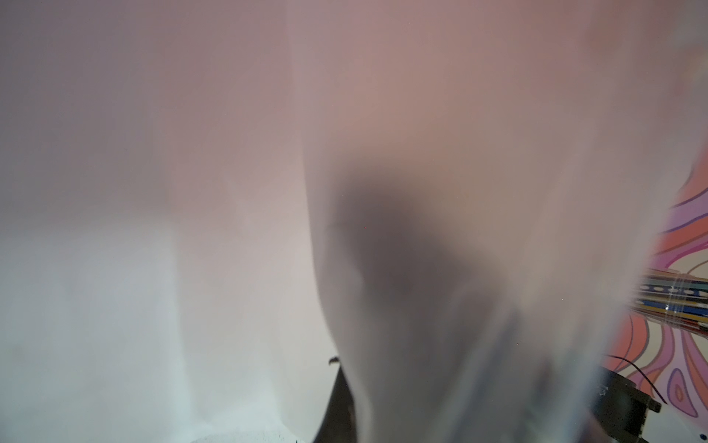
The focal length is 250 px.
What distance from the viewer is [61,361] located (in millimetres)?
125

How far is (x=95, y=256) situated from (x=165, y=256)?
2.9 centimetres

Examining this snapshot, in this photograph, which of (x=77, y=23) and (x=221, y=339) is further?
(x=221, y=339)

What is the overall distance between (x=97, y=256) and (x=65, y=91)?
0.074 m

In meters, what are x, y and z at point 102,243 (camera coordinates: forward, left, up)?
(0.127, 0.130, -0.012)

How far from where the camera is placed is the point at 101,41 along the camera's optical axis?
0.118 metres

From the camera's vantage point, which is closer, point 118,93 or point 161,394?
point 118,93

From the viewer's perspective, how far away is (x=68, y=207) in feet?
0.391

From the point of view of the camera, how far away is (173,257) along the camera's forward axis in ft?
0.473

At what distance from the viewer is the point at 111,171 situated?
12.5 cm

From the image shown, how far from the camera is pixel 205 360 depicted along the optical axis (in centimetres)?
16.2

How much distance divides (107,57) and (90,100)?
0.021 m

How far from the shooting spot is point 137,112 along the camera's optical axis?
127 mm

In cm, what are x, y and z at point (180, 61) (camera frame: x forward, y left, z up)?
(13.4, 9.5, 7.9)

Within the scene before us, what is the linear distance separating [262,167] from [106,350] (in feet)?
0.414

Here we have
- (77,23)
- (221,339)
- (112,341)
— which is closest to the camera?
(77,23)

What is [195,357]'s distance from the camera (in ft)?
0.518

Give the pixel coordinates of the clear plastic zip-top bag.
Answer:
(421, 154)
